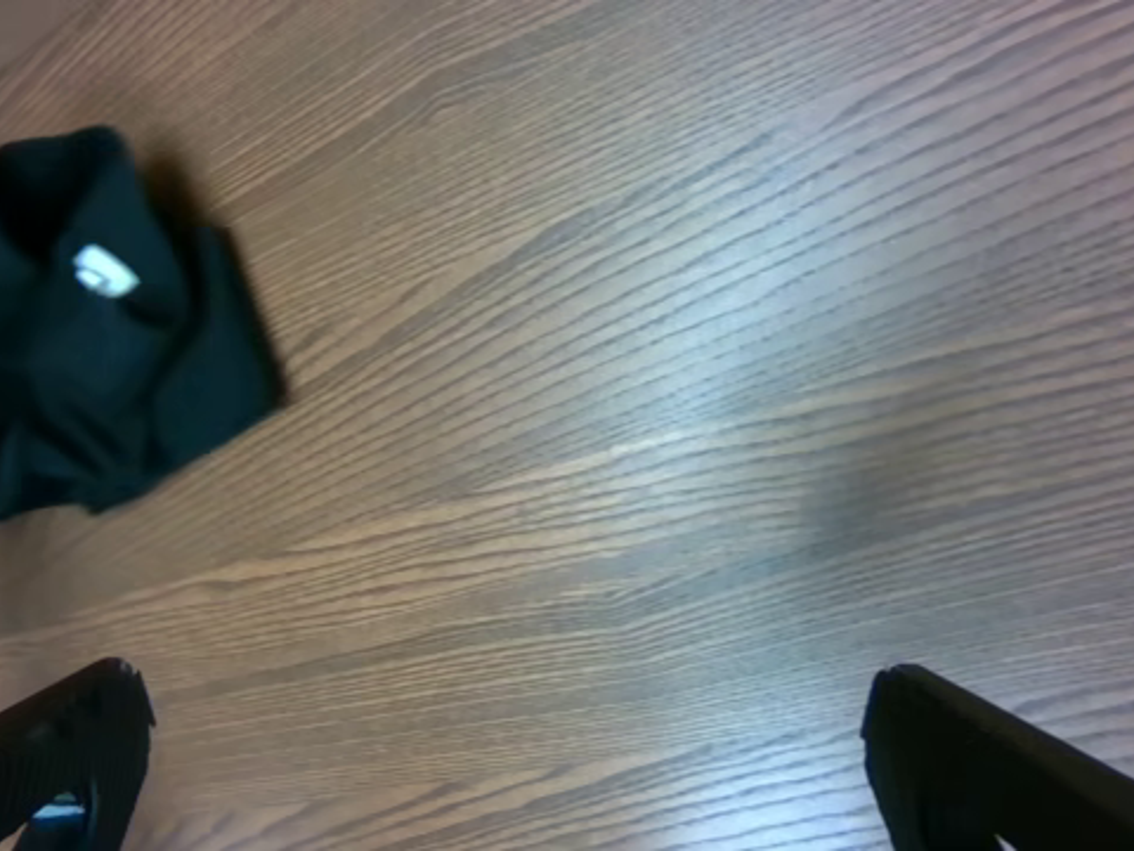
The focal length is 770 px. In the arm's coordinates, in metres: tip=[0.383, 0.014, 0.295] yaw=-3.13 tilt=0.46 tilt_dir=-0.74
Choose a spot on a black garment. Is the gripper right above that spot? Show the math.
Black garment: pixel (126, 377)
Going straight down, the gripper lands at: (718, 422)
Gap right in the image ~ -0.343 m
Gap up in the image ~ 0.015 m
Image right, in the arm's axes = (cos(yaw), sin(yaw)) = (cos(-3.13), sin(-3.13)) = (-1.000, -0.012)
Image up, in the arm's axes = (-sin(yaw), cos(yaw)) = (0.012, -1.000)
Move = gap right * image right + gap up * image up = -0.343 * (-1.000, -0.012) + 0.015 * (0.012, -1.000) = (0.343, -0.011) m
Goal = tip + move = (0.383, 0.014) + (0.343, -0.011) = (0.726, 0.003) m
Distance to move = sqrt(0.343**2 + (-0.011)**2) = 0.343 m
Lined up (within 0.02 m)? 0.343 >= 0.02, so no
